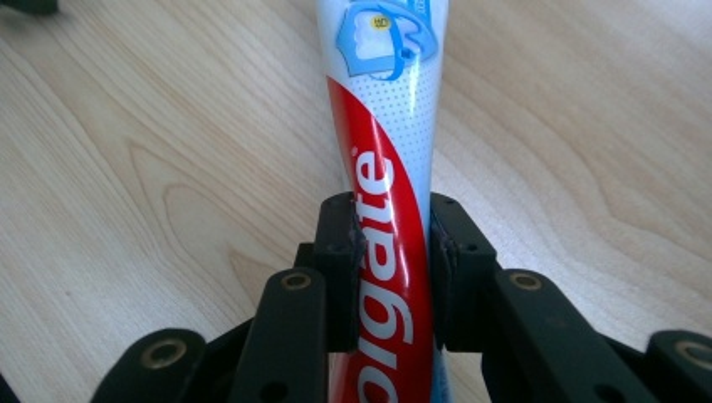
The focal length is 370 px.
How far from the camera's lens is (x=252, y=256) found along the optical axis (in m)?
0.155

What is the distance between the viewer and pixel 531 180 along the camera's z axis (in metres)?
0.155

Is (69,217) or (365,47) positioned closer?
(365,47)

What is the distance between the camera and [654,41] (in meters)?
0.165

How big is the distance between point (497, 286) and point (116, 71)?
7.75 inches

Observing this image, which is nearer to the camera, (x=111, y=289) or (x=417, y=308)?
(x=417, y=308)

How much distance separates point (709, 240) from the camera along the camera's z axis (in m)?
0.146

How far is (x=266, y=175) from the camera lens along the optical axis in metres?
0.162

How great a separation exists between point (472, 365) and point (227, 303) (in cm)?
10.2

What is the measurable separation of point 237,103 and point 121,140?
2.24 inches

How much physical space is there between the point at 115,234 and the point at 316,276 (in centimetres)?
13.2

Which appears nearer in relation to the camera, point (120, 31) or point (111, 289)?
point (111, 289)

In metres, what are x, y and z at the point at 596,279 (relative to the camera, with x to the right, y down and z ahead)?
(0.097, 0.032, 0.146)

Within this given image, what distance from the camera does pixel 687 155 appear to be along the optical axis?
0.504 feet

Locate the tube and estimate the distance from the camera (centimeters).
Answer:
(392, 151), 8.3 centimeters

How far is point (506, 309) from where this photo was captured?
0.207 feet

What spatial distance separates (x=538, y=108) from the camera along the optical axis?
0.529 feet

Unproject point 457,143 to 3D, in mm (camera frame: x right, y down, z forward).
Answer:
(45, -25, 160)
